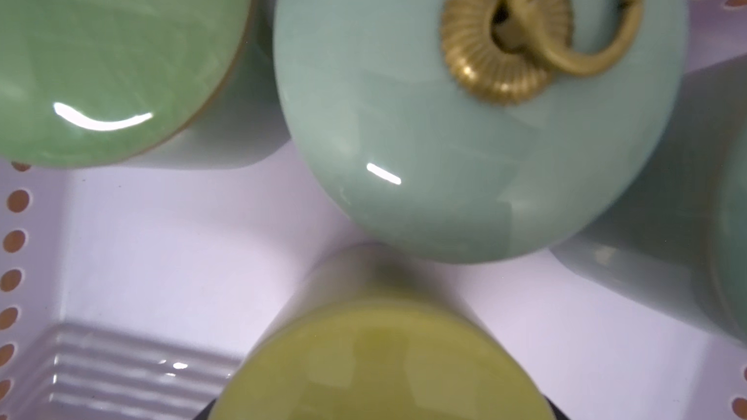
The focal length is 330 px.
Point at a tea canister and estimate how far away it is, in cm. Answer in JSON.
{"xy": [474, 134], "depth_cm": 5.9}
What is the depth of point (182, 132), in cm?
6.8
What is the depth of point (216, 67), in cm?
6.3
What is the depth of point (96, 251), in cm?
14.3
